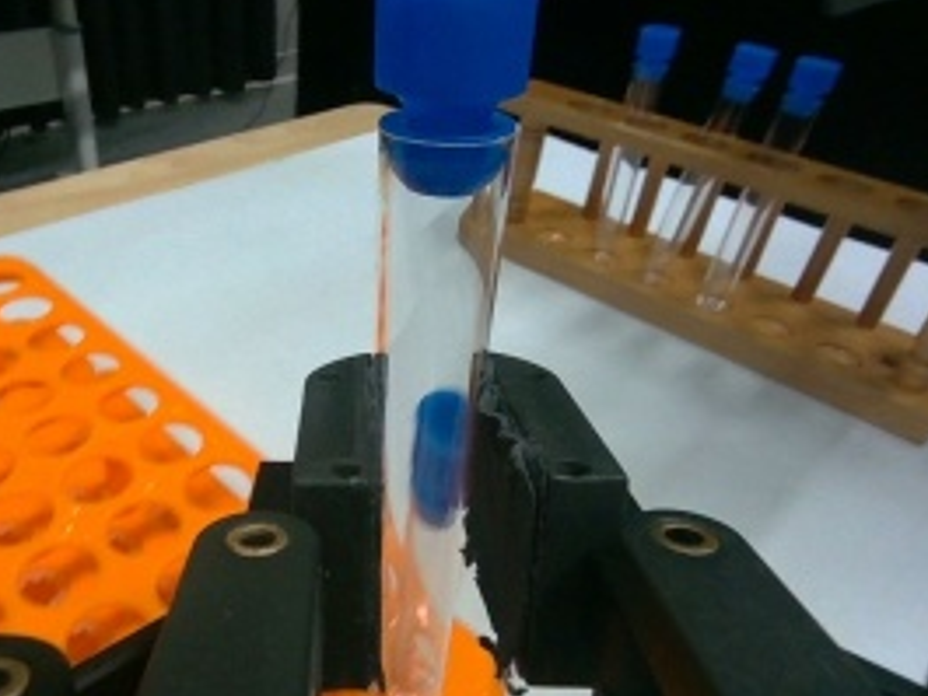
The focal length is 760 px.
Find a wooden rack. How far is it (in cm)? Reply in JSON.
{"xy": [887, 372], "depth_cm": 33.4}
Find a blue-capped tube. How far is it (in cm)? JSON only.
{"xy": [453, 19], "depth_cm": 5.8}
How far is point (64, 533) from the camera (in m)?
0.185
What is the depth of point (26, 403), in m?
0.225
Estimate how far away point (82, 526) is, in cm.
18.7
